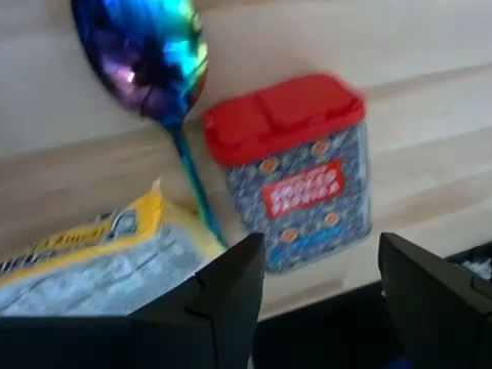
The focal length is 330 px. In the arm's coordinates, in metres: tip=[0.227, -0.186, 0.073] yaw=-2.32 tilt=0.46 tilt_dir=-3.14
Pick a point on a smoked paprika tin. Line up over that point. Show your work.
Smoked paprika tin: at (285, 132)
Where the gripper would land: (287, 176)
Error right in the image ≈ -0.001 m
Error up in the image ≈ 0.020 m
Image right, in the arm's axes = (cos(yaw), sin(yaw)) = (cos(-2.32), sin(-2.32)) = (-0.681, -0.732)
Image up, in the arm's axes = (-sin(yaw), cos(yaw)) = (0.732, -0.681)
Move = error right × image right + error up × image up = -0.001 × (-0.681, -0.732) + 0.020 × (0.732, -0.681) = (0.015, -0.013) m
New position = tip + move = (0.227, -0.186) + (0.015, -0.013) = (0.242, -0.199) m
Distance to move = √(0.015² + (-0.013)²) = 0.01985 m
Lined up before the move (within 0.02 m)? 0.01985 < 0.02, so yes
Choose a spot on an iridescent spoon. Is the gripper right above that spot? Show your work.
Iridescent spoon: at (144, 45)
Where the gripper would land: (287, 176)
Error right in the image ≈ -0.044 m
Error up in the image ≈ 0.049 m
Image right, in the arm's axes = (cos(yaw), sin(yaw)) = (cos(-2.32), sin(-2.32)) = (-0.681, -0.732)
Image up, in the arm's axes = (-sin(yaw), cos(yaw)) = (0.732, -0.681)
Move = error right × image right + error up × image up = -0.044 × (-0.681, -0.732) + 0.049 × (0.732, -0.681) = (0.066, -0.001) m
New position = tip + move = (0.227, -0.186) + (0.066, -0.001) = (0.293, -0.187) m
Distance to move = √(0.066² + (-0.001)²) = 0.066 m
Lined up (within 0.02 m)? 0.066 ≥ 0.02, so no
